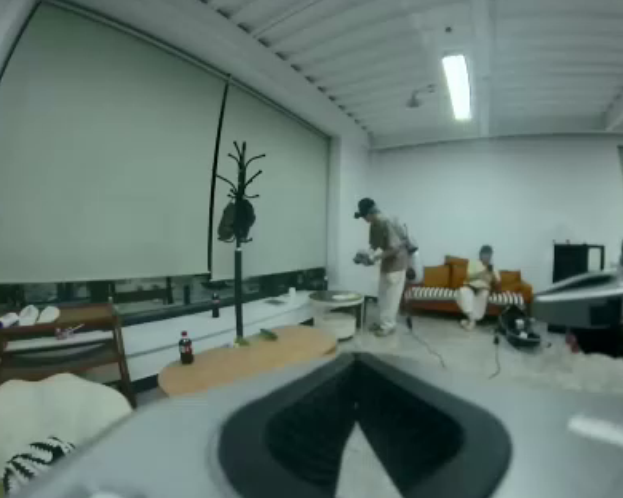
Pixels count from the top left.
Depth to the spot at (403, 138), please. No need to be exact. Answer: Somewhere near 3.49 m.
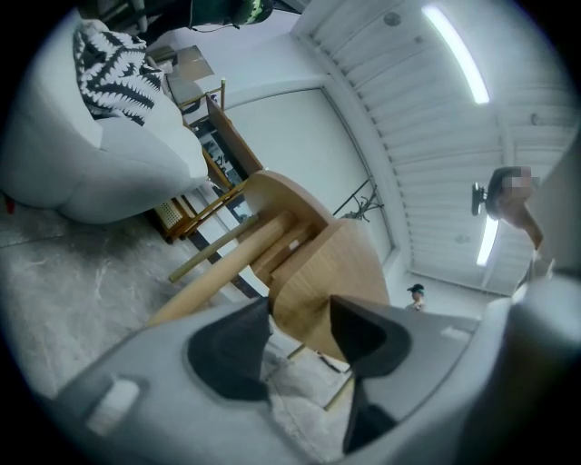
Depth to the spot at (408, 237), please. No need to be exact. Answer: Somewhere near 2.57 m.
